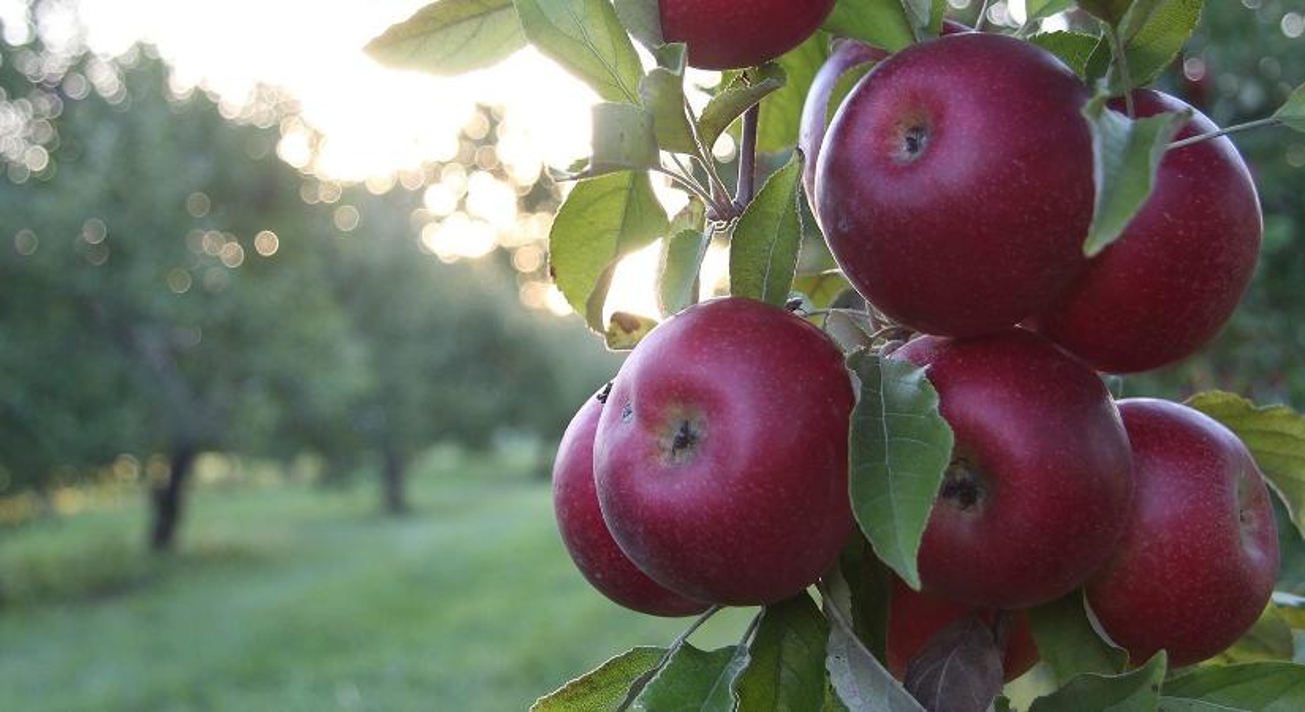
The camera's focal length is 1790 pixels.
For the ripe red apple located at column 730, row 453, is its width over 20 centimeters?

nope

Estimate how far from the lens the ripe red apple located at column 730, row 453 is.

45 centimeters

